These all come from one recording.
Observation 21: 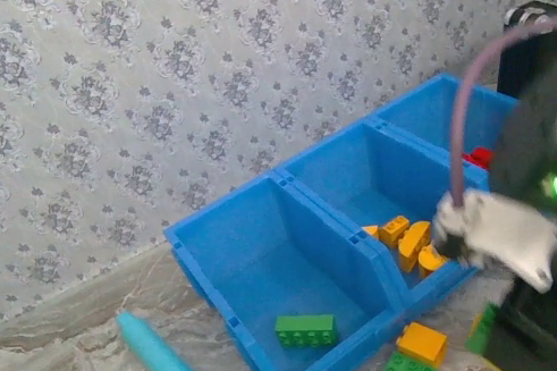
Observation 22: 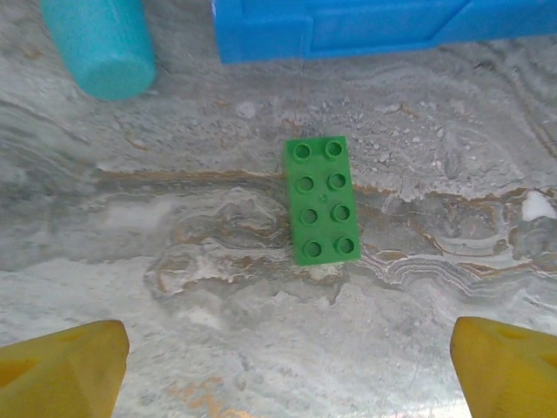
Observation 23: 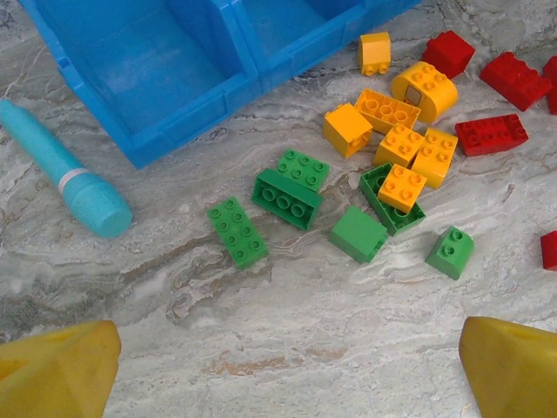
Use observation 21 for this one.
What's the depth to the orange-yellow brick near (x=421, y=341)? ~44.7 cm.
